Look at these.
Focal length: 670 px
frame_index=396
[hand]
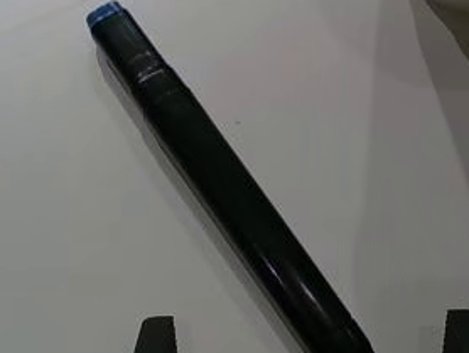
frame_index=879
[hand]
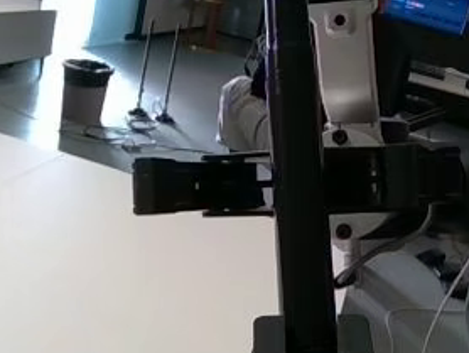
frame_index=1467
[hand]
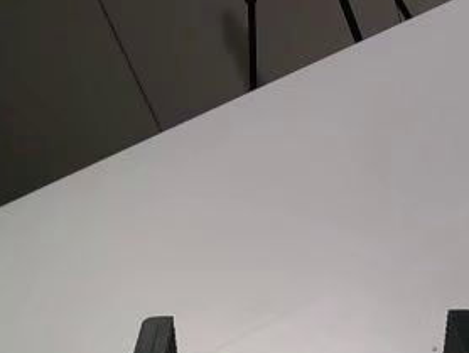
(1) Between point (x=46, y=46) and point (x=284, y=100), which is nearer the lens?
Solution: point (x=284, y=100)
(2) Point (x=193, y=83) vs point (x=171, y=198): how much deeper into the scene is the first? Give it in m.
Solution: 2.787
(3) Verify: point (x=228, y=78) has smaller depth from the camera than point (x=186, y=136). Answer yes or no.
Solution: No
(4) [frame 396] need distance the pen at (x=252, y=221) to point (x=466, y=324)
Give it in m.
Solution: 0.066
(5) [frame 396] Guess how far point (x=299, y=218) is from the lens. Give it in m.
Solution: 0.216
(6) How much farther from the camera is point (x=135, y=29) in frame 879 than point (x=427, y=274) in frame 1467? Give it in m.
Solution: 4.945
